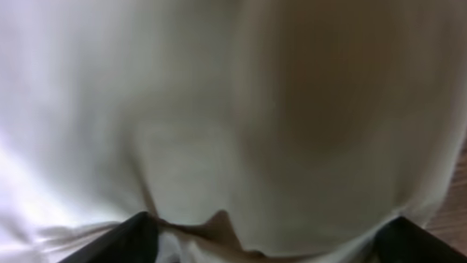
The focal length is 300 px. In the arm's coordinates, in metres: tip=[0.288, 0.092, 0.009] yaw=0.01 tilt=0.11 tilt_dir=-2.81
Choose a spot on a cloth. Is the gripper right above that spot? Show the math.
Cloth: pixel (240, 85)
Where the gripper would land: (270, 209)
Error right in the image ~ -0.010 m
Error up in the image ~ 0.043 m
Image right, in the arm's axes = (cos(yaw), sin(yaw)) = (cos(0.01), sin(0.01)) = (1.000, 0.010)
Image up, in the arm's axes = (-sin(yaw), cos(yaw)) = (-0.010, 1.000)
Move = error right * image right + error up * image up = -0.010 * (1.000, 0.010) + 0.043 * (-0.010, 1.000) = (-0.010, 0.043) m
New position = tip + move = (0.288, 0.092) + (-0.010, 0.043) = (0.278, 0.135) m
Distance to move = sqrt((-0.010)**2 + 0.043**2) = 0.044 m
Lined up (within 0.02 m)? 0.044 >= 0.02, so no
